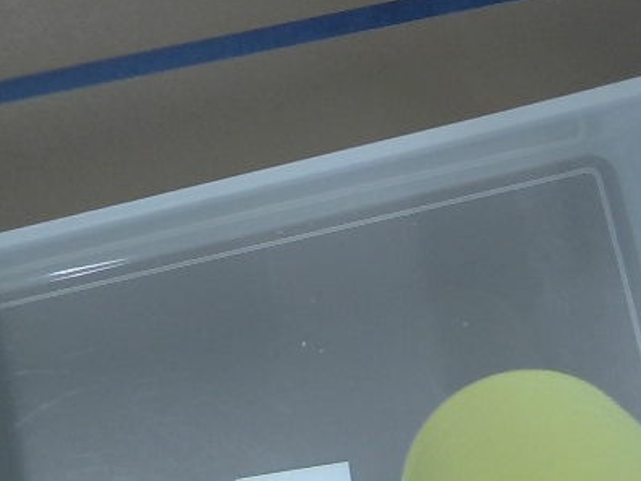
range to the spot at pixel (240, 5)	12.2 inches
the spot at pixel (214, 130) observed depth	12.3 inches
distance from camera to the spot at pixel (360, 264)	11.9 inches
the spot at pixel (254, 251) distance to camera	12.1 inches
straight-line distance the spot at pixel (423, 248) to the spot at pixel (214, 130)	3.9 inches
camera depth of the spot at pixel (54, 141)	12.6 inches
